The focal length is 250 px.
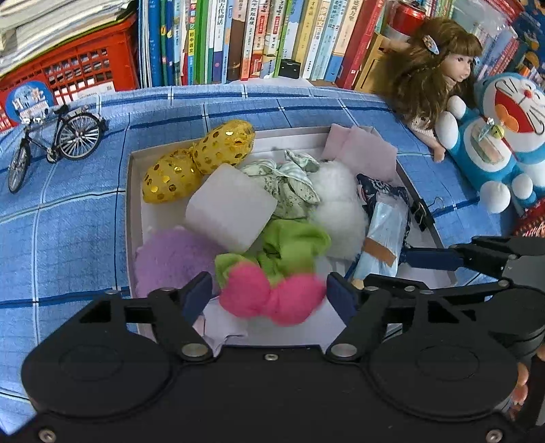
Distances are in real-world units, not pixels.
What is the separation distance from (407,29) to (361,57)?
0.104 m

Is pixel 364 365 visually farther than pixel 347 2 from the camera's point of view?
No

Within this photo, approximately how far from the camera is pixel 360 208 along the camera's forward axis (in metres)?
0.219

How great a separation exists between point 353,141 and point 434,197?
158 millimetres

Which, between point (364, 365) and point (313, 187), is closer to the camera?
point (364, 365)

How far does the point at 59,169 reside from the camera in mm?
234

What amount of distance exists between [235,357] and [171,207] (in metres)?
0.196

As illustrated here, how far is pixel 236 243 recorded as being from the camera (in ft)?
0.581

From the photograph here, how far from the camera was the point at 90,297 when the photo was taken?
7.01 inches

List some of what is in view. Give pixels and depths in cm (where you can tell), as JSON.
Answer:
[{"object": "model bicycle", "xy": [55, 142]}, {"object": "white foam block", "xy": [231, 208], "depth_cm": 17.7}, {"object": "blue plush cat", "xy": [500, 136]}, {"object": "gold sequinned bow", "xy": [200, 160], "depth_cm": 19.3}, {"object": "purple puff", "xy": [170, 262], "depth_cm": 17.5}, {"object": "green scrunchie", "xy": [295, 245], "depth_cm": 18.4}]

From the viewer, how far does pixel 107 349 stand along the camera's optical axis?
5.1cm

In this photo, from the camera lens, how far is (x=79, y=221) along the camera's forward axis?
0.684 feet

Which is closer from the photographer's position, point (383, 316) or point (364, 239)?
point (383, 316)

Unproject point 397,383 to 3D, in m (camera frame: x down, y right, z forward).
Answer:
(0.038, 0.028, 0.043)

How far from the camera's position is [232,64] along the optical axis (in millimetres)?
353

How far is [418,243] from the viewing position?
0.251 meters

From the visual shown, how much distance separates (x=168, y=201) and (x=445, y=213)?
1.141ft

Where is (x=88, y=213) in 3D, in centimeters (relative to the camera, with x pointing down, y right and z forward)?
(-0.1, -18.9, 21.5)
